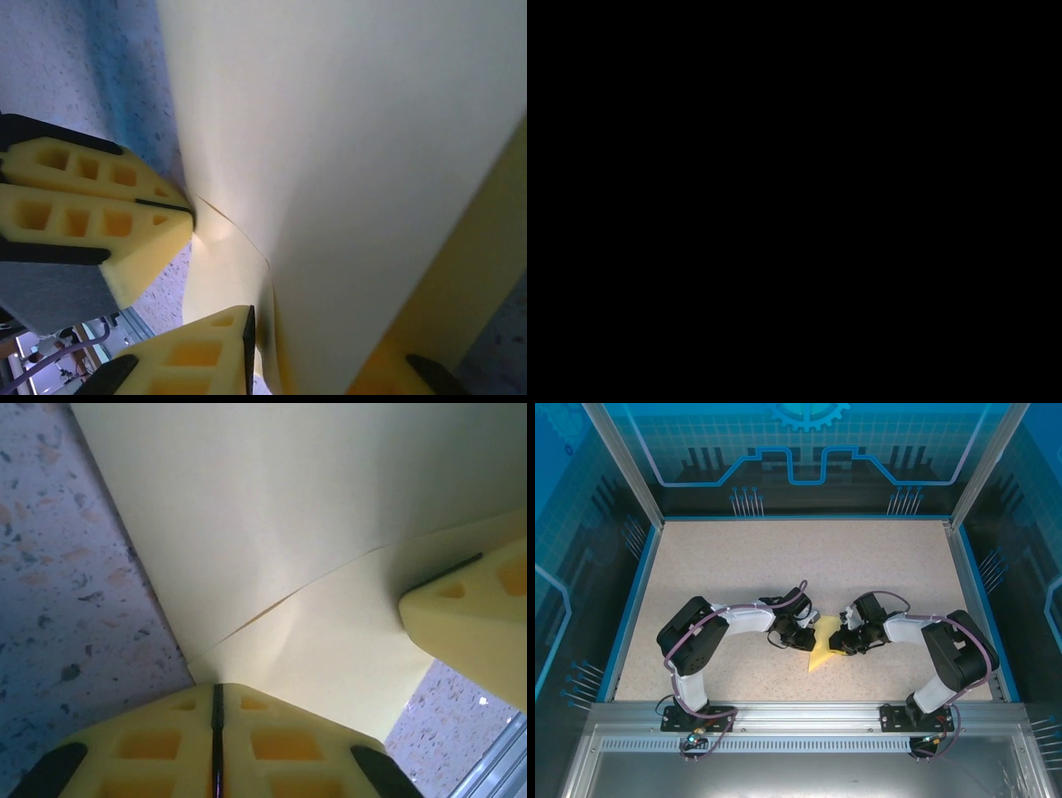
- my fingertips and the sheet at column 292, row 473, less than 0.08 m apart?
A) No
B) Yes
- B)
